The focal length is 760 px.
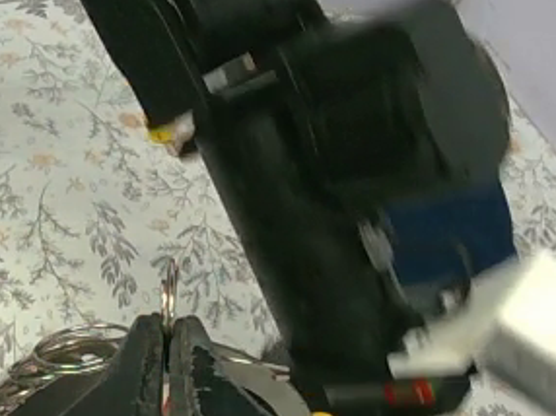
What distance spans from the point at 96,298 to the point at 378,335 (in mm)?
298

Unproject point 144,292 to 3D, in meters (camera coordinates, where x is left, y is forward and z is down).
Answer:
(0.103, 0.577, 0.065)

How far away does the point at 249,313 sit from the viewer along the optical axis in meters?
0.602

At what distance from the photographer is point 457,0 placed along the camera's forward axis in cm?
111.3

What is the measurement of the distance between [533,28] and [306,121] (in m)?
0.801

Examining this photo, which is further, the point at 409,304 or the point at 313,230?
the point at 409,304

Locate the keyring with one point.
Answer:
(172, 280)

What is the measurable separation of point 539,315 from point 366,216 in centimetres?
7.1

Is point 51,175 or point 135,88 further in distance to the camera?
point 51,175

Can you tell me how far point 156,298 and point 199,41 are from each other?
331 millimetres

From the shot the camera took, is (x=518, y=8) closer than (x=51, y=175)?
No

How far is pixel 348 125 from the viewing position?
0.906ft

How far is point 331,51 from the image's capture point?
10.72 inches

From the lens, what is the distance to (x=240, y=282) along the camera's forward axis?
2.031 feet

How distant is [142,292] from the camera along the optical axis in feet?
1.889

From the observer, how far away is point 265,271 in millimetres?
322

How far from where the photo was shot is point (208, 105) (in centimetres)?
29.0

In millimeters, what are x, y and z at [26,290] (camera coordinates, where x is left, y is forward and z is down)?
(184, 537, 60)
